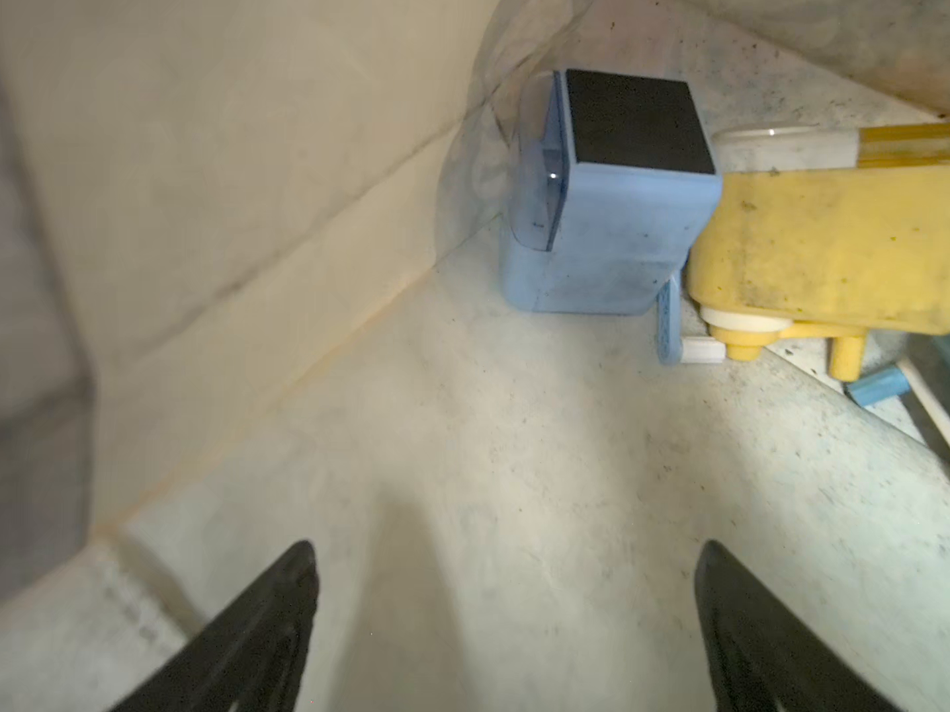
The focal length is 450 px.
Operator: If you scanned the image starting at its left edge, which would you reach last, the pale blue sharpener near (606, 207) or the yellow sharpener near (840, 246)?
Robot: The yellow sharpener.
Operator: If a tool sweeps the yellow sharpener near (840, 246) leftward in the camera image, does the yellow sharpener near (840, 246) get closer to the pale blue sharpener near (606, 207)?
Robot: Yes.
